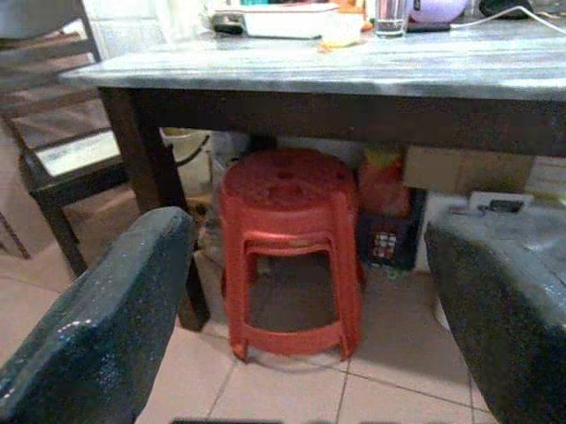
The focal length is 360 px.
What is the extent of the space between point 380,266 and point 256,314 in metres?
0.431

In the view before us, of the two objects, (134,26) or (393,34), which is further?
(134,26)

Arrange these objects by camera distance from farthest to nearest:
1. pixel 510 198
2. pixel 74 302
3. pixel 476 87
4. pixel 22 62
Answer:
pixel 22 62 → pixel 510 198 → pixel 476 87 → pixel 74 302

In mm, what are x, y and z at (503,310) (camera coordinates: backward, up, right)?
(-68, -19, 42)

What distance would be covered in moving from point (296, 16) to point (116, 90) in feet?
1.224

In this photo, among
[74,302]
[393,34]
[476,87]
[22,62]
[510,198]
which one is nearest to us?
[74,302]

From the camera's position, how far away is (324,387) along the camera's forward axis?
84.6cm

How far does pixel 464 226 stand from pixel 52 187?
1.014 meters

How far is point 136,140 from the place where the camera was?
657mm

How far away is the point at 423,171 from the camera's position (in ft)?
3.109

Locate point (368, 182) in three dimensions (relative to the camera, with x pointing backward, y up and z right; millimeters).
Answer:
(-1061, 77, 248)

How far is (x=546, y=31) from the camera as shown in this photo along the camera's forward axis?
609 mm

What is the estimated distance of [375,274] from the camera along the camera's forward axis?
113.6cm

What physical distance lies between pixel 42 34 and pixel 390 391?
4.521ft

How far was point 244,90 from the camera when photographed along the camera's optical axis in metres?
0.491

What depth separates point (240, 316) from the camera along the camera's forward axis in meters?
0.822

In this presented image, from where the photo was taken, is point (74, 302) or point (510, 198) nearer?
point (74, 302)

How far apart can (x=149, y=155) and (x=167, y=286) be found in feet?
2.176

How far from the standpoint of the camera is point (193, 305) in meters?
0.940

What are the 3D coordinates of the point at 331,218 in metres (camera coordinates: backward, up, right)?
(-0.696, -0.020, 0.091)

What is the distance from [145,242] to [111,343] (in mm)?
22

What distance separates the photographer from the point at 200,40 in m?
0.830

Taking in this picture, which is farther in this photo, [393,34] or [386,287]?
[386,287]
